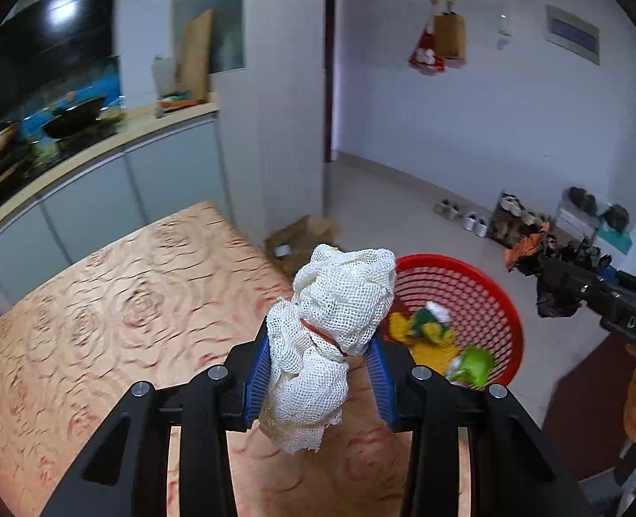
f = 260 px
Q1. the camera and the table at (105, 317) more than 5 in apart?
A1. Yes.

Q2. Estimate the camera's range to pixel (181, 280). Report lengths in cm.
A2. 29.0 cm.

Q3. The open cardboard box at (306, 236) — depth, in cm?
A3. 110.2 cm.

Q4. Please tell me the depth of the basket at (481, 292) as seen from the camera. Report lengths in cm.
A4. 31.2 cm.

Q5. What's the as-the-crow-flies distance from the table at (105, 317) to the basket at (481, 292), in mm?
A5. 492 mm.

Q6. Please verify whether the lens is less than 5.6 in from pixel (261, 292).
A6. No.

